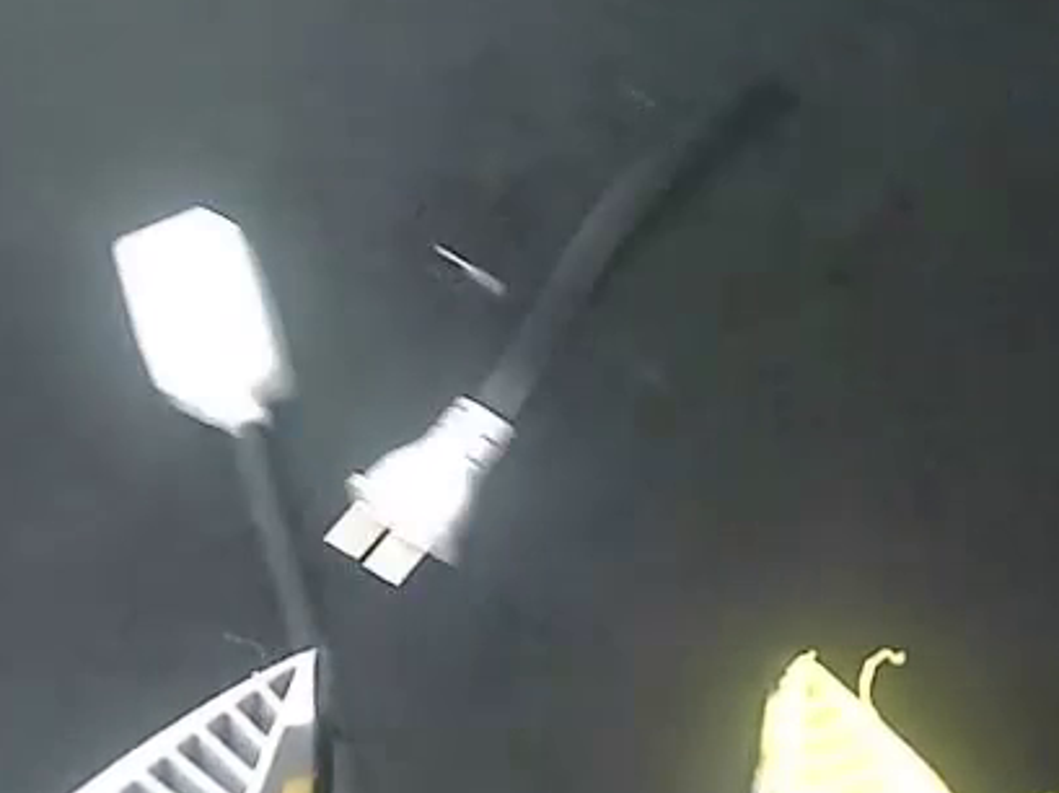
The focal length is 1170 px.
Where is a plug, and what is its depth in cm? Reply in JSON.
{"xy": [410, 504], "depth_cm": 29.8}
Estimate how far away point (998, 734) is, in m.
0.250
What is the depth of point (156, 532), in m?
0.312
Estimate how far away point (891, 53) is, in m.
0.312
